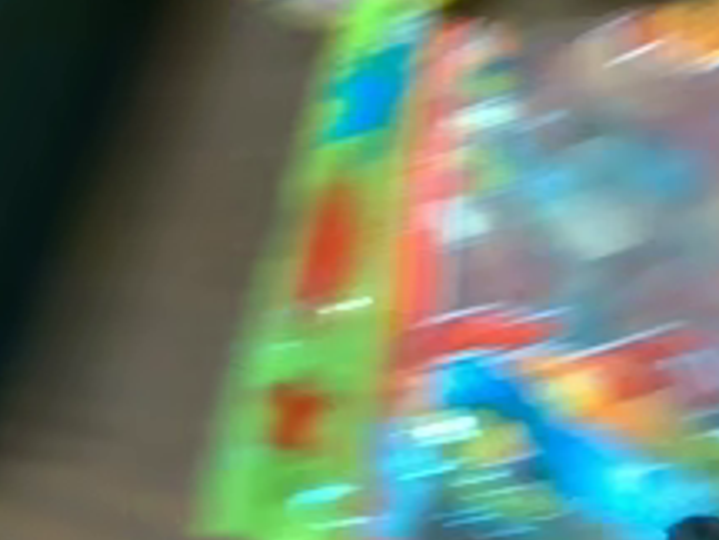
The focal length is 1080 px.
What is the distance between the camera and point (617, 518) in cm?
19.8

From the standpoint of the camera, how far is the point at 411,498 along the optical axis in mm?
204

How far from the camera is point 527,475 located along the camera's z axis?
0.203m

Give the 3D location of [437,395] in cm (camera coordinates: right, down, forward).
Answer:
(1.3, 2.3, 21.2)

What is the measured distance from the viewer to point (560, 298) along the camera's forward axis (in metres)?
0.219

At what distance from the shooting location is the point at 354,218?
0.235 meters

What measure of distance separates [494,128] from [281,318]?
0.062 metres

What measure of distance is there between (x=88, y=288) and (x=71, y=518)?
0.059 m

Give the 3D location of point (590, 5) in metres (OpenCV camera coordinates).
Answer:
(0.056, -0.067, 0.287)

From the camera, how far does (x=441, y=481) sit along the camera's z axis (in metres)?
0.204

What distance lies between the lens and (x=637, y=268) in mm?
221

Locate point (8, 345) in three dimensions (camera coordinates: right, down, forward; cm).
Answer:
(-8.3, 1.8, 24.9)

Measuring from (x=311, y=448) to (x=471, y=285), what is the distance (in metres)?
0.045

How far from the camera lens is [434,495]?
0.203 meters

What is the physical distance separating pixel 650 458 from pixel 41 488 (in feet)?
0.398

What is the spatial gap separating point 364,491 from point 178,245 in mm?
86

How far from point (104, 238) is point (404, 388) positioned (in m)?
0.094

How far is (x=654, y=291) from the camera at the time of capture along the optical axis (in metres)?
0.218
